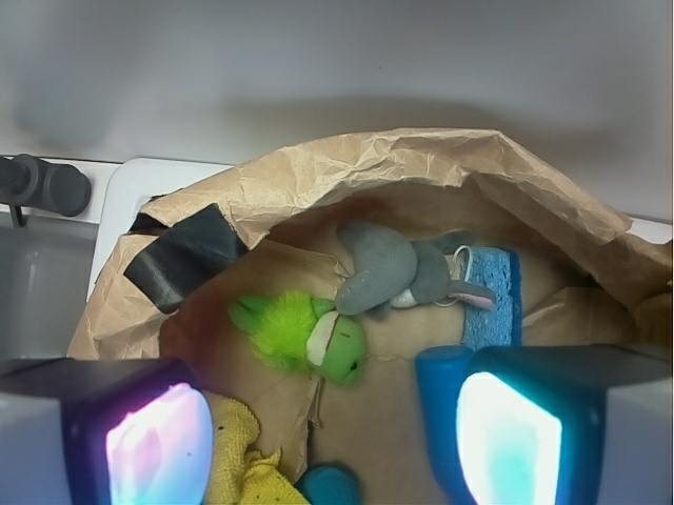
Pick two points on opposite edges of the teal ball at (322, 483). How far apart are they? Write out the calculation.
True size ~ 3.4 cm
Endpoints: (297, 483), (359, 483)
Size in the image = 359 - 297 = 62 px
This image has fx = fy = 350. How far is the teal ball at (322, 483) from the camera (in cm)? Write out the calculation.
Depth = focal length * true size / size in the image = 350 * 3.4 / 62 = 19.2 cm
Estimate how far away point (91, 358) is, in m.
0.115
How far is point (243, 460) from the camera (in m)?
0.185
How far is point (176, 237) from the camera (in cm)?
11.7
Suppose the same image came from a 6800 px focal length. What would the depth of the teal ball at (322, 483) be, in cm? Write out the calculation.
Depth = focal length * true size / size in the image = 6800 * 3.4 / 62 = 372.9 cm
